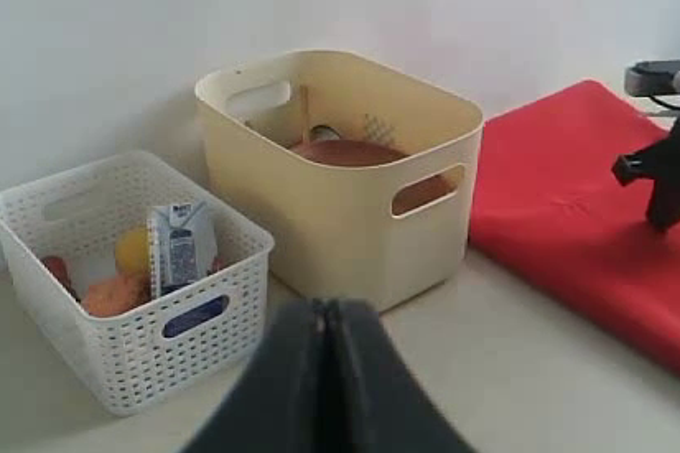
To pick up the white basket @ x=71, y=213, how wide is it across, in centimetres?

~17.1 centimetres

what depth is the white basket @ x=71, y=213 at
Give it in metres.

~0.703 metres

